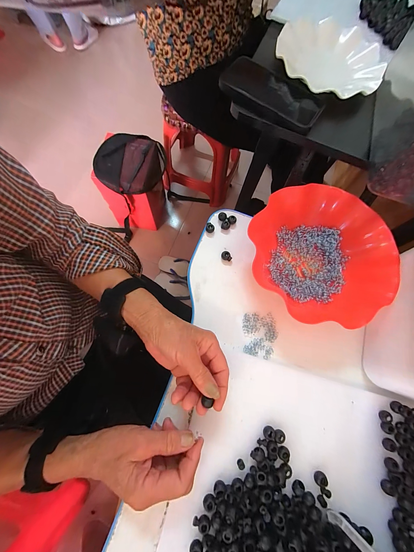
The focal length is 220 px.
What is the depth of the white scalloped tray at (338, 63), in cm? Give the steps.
Opposite edges: (275, 56), (380, 56)
Real size ≈ 18.1 cm
Size in pixels = 380 − 275 = 105 px
Depth = focal length × real size ÷ size in pixels = 220 × 18.1 ÷ 105 = 37.9 cm
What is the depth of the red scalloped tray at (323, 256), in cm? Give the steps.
Opposite edges: (251, 264), (400, 264)
Real size ≈ 24.3 cm
Size in pixels = 400 − 251 = 149 px
Depth = focal length × real size ÷ size in pixels = 220 × 24.3 ÷ 149 = 35.9 cm
